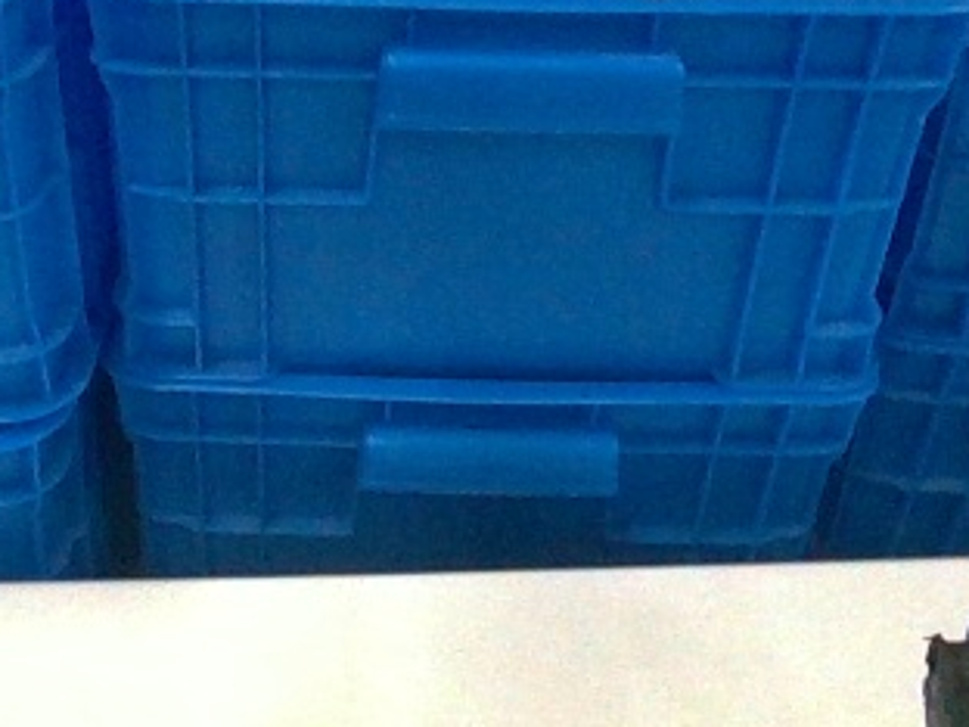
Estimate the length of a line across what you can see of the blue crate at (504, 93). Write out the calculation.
Real size ≈ 29.1 cm
Endpoints: (110, 93), (939, 93)
Apparent size = 939 - 110 = 829 px
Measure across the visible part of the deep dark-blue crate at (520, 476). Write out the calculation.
Real size ≈ 28.8 cm
Endpoints: (139, 470), (825, 482)
Apparent size = √((825 - 139)² + (482 - 470)²) = 686 px
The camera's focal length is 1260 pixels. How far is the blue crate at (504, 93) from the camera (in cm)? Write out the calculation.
Distance = focal length × real size / apparent size = 1260 × 29.1 / 829 = 44.2 cm
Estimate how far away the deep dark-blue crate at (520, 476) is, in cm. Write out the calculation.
Distance = focal length × real size / apparent size = 1260 × 28.8 / 686 = 52.9 cm
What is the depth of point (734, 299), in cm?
48.2
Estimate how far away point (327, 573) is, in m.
0.551
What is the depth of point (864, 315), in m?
0.491
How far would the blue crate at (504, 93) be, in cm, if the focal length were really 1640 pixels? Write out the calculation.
Distance = focal length × real size / apparent size = 1640 × 29.1 / 829 = 57.6 cm
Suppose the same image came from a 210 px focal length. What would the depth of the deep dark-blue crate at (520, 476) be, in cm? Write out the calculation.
Distance = focal length × real size / apparent size = 210 × 28.8 / 686 = 8.8 cm
